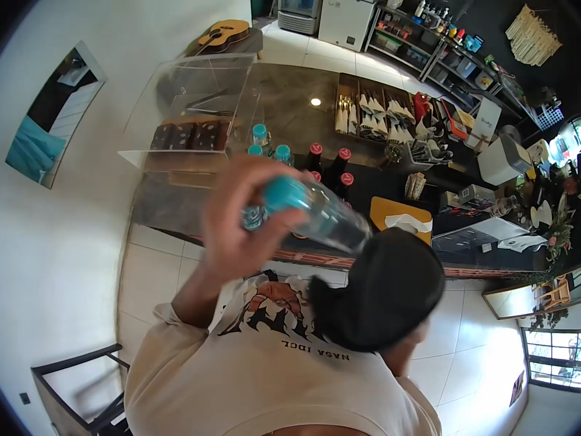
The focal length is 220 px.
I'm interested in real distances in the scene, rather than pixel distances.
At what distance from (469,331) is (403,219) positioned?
1921 mm

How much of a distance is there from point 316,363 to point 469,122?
1065mm

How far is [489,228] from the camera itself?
0.608m

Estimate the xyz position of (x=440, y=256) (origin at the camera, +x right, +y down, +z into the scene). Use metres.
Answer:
(0.536, 0.137, 0.655)

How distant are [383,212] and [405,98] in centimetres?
60.1

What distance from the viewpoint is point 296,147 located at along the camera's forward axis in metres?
0.702

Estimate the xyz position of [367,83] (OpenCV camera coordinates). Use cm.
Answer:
(33.4, -59.6, 80.7)

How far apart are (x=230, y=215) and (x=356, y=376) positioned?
0.215m

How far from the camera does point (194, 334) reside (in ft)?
0.927

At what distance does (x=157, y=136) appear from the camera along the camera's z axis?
1.692 ft

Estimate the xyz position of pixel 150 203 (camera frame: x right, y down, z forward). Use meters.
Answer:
(-0.460, -0.049, 0.624)

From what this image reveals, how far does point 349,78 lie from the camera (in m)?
0.828

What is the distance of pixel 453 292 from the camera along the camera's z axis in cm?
149.4

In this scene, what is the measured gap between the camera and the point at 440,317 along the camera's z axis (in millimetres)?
1448

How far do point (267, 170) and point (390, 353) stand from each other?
0.354m

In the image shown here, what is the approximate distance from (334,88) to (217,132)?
1.828 ft

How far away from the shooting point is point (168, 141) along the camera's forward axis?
509mm

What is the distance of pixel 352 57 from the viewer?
2.068m
